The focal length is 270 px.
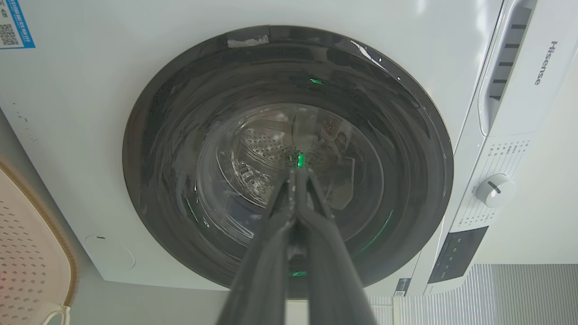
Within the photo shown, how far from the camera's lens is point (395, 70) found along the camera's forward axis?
323mm

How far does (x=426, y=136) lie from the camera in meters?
0.36

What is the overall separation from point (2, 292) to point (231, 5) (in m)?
0.56

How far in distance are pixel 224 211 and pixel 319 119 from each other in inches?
9.90

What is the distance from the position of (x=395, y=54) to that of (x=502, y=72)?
154 millimetres

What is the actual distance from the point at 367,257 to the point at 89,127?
20.42 inches

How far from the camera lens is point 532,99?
364 millimetres

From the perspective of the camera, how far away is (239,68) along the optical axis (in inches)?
13.29

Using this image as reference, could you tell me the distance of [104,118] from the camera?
428 millimetres

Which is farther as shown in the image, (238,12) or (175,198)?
(175,198)

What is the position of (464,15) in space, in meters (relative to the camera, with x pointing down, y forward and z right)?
(-0.173, 0.302, 0.206)

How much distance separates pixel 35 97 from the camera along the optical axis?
0.42 metres

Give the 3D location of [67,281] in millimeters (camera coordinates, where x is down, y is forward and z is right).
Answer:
(190, 440, -355)

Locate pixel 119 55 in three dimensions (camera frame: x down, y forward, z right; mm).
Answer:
(-145, 372, -228)

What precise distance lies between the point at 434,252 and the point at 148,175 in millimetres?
574

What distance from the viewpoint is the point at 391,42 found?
322 mm

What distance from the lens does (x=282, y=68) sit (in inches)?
13.23

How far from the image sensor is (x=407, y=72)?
13.11 inches

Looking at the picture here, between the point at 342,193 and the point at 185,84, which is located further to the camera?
the point at 342,193

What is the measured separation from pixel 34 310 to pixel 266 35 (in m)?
0.53
